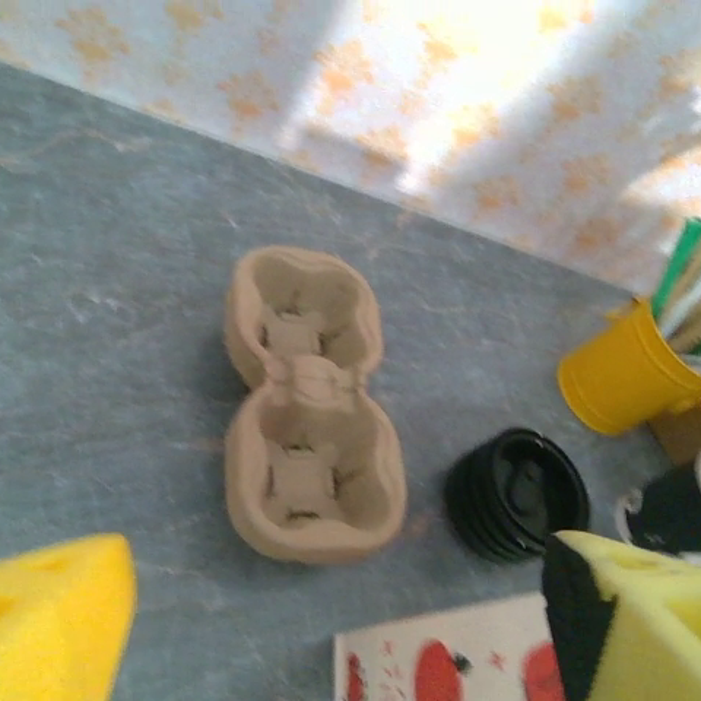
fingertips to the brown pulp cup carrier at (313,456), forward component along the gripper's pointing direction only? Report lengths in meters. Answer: 0.246 meters.
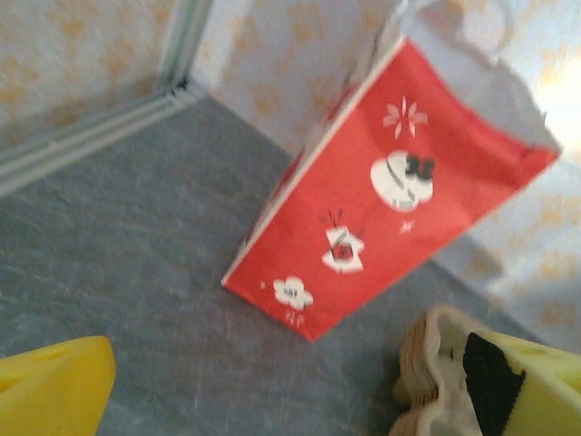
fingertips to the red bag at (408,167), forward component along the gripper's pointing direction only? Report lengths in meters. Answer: 0.144 meters.
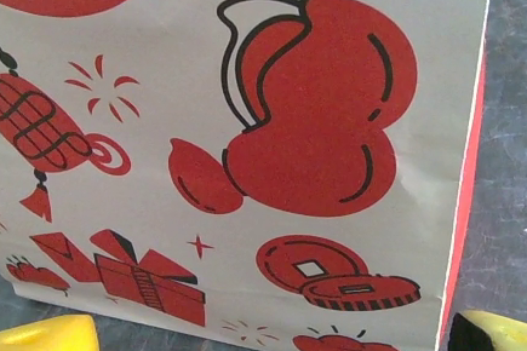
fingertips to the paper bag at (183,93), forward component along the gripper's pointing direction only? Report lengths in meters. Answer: 0.043 meters.
